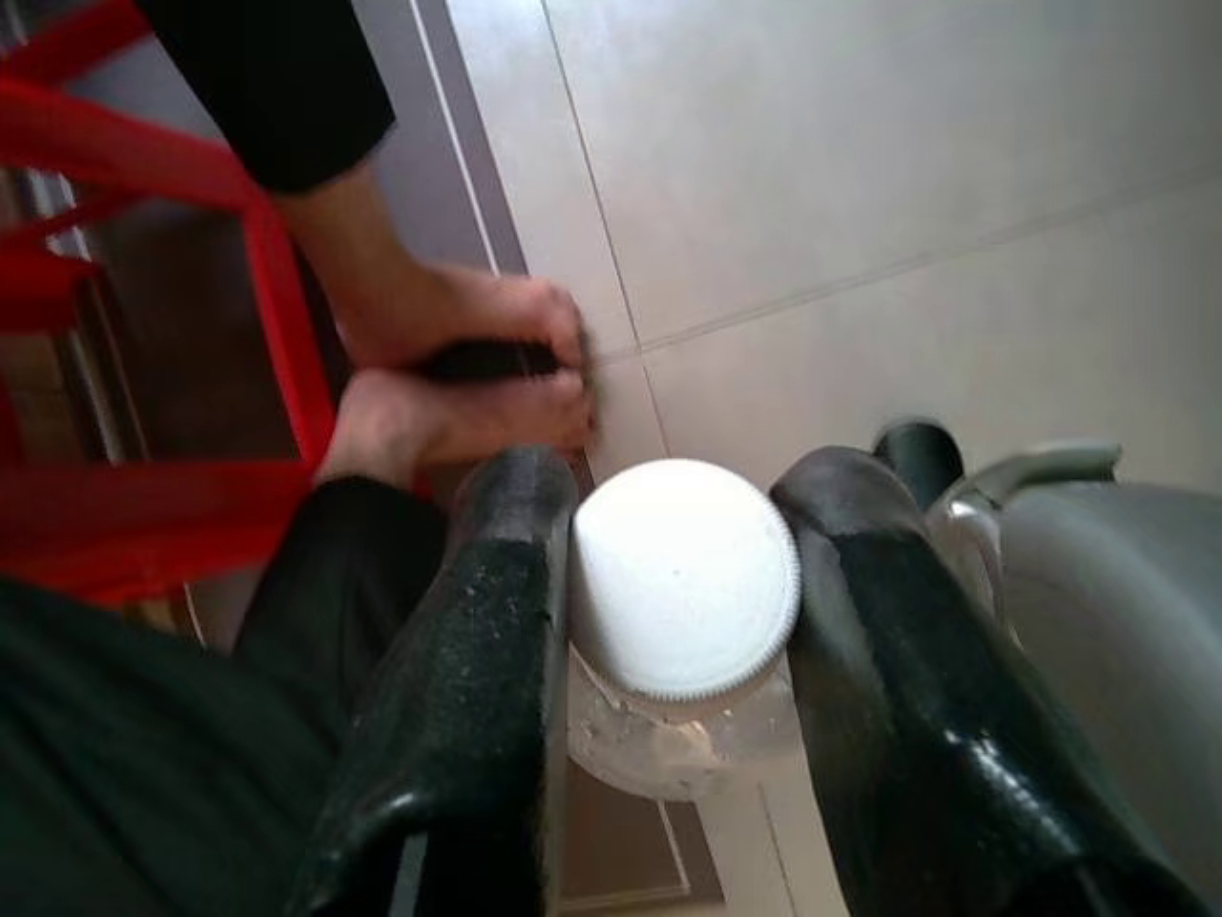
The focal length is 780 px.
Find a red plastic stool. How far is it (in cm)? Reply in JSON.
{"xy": [146, 543], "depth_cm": 45.9}
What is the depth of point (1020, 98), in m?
0.578
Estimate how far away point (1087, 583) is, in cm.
19.4
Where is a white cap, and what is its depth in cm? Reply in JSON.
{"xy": [684, 587], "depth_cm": 8.4}
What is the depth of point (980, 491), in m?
0.293
